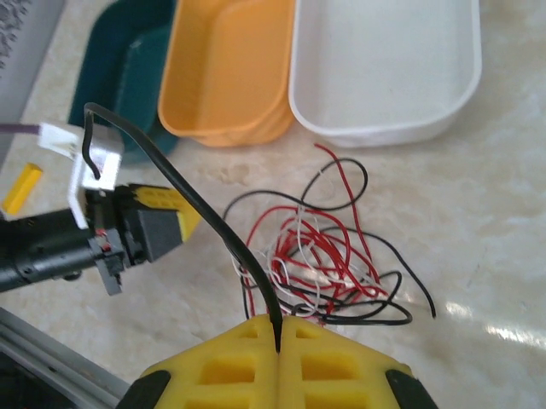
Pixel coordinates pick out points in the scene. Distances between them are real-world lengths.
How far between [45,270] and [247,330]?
0.26m

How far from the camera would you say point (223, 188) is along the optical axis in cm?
41.2

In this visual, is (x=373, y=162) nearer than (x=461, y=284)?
No

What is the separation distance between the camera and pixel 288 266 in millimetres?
355

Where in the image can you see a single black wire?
(183,181)

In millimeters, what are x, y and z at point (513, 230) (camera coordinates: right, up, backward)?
(204, -19, -282)

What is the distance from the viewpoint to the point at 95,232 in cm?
26.9

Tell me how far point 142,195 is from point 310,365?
269 millimetres

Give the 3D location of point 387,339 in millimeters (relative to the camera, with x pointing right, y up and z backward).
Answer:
(103, -119, -301)

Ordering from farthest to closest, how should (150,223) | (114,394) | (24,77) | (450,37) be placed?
(24,77) → (114,394) → (450,37) → (150,223)

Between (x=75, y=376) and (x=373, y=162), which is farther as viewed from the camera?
(x=75, y=376)

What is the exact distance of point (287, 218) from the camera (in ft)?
1.21

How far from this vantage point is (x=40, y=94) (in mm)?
634

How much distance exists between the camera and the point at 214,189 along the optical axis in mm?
417

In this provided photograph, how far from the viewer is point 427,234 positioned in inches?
12.13

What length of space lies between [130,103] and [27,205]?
25.8cm

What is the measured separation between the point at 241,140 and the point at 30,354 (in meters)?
0.45

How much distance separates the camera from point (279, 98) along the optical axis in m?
0.33
